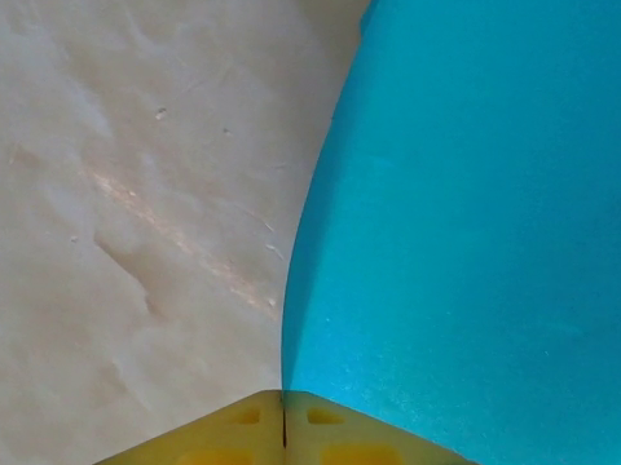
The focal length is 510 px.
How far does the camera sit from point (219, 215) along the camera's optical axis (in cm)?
12.3

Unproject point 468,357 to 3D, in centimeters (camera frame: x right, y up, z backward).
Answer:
(3.5, -2.8, -11.7)

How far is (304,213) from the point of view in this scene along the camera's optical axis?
0.12 metres

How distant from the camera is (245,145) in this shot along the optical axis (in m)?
0.12

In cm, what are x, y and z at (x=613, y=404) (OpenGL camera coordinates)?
(6.6, -3.7, -11.4)

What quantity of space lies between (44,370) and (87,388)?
0.046 ft

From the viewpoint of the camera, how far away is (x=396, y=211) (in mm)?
113

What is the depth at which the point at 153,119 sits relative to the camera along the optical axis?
12.1 cm

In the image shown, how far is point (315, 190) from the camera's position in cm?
11.7

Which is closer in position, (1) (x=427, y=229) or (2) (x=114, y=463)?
(2) (x=114, y=463)

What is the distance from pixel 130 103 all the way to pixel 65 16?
1.06 inches

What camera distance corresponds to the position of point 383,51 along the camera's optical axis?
0.11 metres

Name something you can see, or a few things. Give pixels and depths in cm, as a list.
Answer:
- sheet (511, 208): 10.9 cm

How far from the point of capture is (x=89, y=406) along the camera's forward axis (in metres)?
0.14

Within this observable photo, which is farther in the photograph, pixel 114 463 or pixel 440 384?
pixel 440 384

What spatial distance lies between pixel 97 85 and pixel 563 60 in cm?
10.4

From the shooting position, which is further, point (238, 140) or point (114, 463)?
point (238, 140)

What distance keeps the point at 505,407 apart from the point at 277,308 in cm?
5.7
